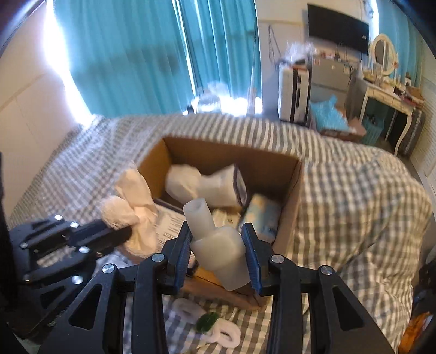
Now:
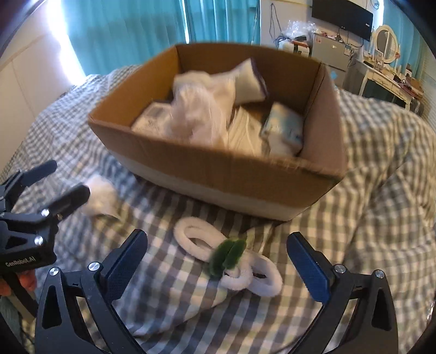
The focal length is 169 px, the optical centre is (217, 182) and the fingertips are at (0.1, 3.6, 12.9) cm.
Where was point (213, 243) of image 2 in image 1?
[197, 315]
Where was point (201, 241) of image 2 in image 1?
[190, 313]
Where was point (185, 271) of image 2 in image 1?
[181, 327]
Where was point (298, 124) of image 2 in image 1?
[274, 214]
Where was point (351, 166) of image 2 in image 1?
[321, 246]
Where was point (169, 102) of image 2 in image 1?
[163, 202]
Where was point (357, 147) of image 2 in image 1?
[330, 230]
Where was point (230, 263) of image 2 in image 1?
[206, 328]
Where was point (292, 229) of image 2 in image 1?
[253, 314]
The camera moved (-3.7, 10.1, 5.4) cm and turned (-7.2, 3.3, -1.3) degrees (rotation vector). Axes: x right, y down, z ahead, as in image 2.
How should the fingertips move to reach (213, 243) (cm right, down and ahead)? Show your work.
Match in image 1: (197, 315)
Lens distortion: too large to triangulate
Depth ≈ 13.5 cm
Right of the camera ≈ -0.3 cm
Down from the camera ≈ 5.1 cm
Offset = (right, down, depth) - fingertips = (-0.3, 5.1, 13.5) - (0.1, 3.6, 12.9) = (-0.4, 1.5, 0.6) cm
Is that point where the fingertips would close? maybe
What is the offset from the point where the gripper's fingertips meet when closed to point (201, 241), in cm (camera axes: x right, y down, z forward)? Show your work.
Match in image 1: (190, 313)
Lens distortion: too large to triangulate
Depth ≈ 14.0 cm
Right of the camera ≈ -1.4 cm
Down from the camera ≈ 5.1 cm
Offset = (right, down, depth) - fingertips = (-1.4, 5.1, 14.0) - (0.1, 3.6, 12.9) = (-1.5, 1.5, 1.1) cm
Is that point where the fingertips would close? maybe
